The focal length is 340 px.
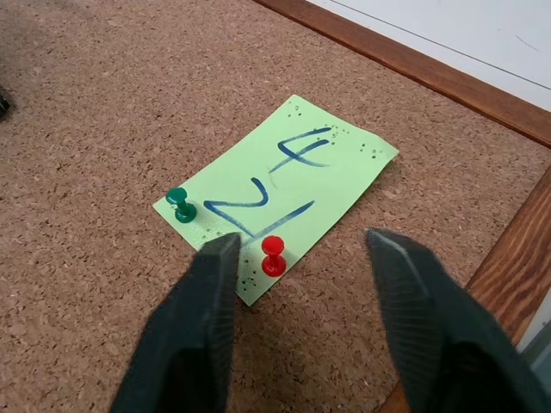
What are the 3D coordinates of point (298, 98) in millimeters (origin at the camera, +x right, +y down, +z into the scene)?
(12, -48, 149)

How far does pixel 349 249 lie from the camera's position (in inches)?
4.44

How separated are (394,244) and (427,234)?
30mm

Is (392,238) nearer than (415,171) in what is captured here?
Yes

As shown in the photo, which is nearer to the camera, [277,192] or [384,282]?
[384,282]

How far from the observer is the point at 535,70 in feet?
0.594

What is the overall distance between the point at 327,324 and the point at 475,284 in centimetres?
4.7

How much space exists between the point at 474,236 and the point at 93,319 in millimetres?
126

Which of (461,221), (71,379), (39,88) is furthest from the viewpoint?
(39,88)

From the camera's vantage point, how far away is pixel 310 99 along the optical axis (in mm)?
151

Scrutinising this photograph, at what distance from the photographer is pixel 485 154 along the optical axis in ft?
0.439

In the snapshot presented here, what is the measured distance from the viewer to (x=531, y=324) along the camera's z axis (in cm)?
10.4

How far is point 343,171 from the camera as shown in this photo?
127mm

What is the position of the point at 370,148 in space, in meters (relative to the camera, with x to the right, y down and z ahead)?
(0.038, -0.022, 0.130)

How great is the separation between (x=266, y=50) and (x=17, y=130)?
119mm

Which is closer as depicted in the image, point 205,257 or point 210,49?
point 205,257

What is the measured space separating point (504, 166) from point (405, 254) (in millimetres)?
76

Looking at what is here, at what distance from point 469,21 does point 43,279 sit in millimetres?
258

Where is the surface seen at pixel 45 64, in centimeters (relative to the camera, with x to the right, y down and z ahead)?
(-11.3, -7.1, 16.7)

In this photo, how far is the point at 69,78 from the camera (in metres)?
0.161

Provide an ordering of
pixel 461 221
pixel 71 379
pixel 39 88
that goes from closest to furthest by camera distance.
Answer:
1. pixel 71 379
2. pixel 461 221
3. pixel 39 88

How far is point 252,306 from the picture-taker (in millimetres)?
103

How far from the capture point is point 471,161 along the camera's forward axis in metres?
0.132
